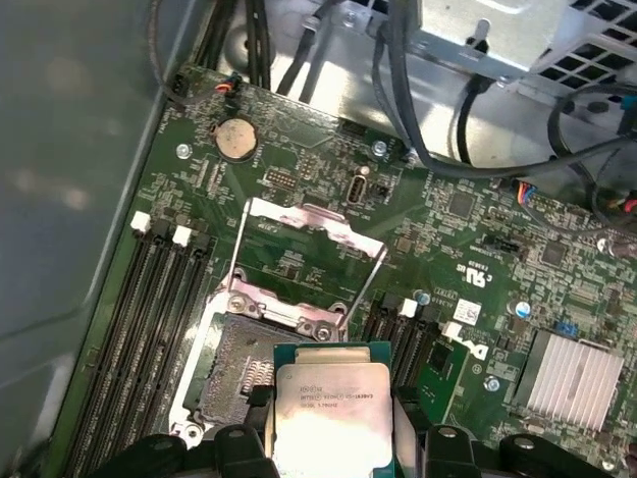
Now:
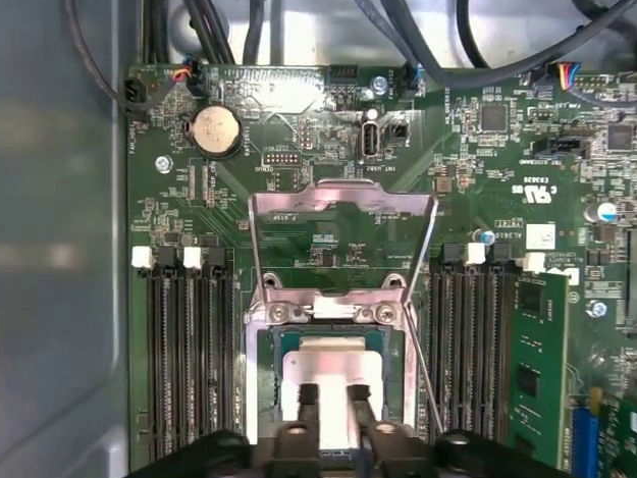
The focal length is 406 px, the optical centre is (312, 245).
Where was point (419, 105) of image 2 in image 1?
[405, 175]
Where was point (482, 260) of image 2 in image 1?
[412, 315]
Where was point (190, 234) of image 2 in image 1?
[185, 215]
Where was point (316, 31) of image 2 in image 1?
[345, 85]
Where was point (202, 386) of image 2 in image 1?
[152, 343]
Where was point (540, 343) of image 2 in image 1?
[434, 396]
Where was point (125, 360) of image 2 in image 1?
[95, 300]
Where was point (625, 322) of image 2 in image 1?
[510, 402]
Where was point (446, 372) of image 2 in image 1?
hidden
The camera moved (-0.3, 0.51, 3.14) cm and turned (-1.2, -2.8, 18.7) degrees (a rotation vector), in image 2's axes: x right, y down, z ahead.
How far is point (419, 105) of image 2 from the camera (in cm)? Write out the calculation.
Same point in image 1: (405, 175)
Lens distortion: small
Without the rotation = (405, 175) rotated by (1.2, 2.8, -18.7) degrees = (397, 136)
Disparity in y = 136 − 105 = 31 px
Pixels from centre = 136 − 245 = -109 px
Depth = (focal length × move down − pixels from centre × move ahead) ÷ disparity = (406 × 0.51 − (-109) × 3.14) ÷ 31 = (207.06 − (-342.26)) ÷ 31 = 549.32 ÷ 31 = 17.7 cm
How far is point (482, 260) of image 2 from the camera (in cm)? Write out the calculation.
Same point in image 1: (412, 315)
Lens distortion: small
Without the rotation = (412, 315) rotated by (1.2, 2.8, -18.7) degrees = (449, 268)
Disparity in x = 449 − 482 = -33 px
Pixels from centre = 449 − 312 = 137 px
Depth = (focal length × move right − pixels from centre × move ahead) ÷ disparity = (406 × (-0.3) − 137 × 3.14) ÷ (-33) = (-121.8 − 430.18) ÷ (-33) = -551.98 ÷ (-33) = 16.7 cm
